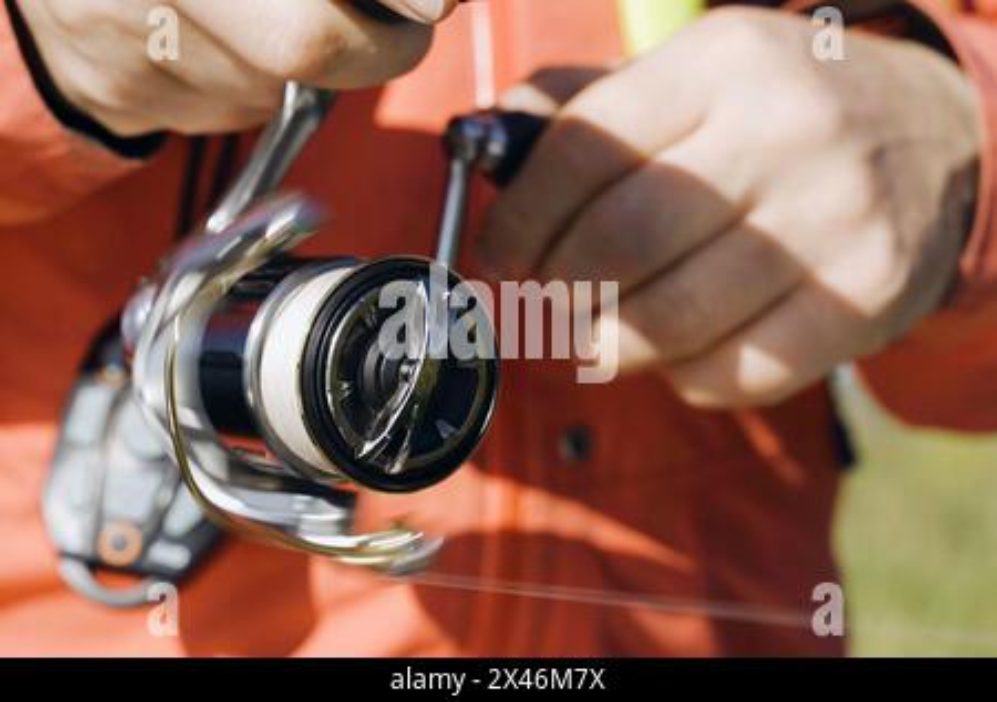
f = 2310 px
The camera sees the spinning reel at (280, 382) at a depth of 475 mm.
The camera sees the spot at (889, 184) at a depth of 609 mm.
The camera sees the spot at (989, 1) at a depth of 711 mm.
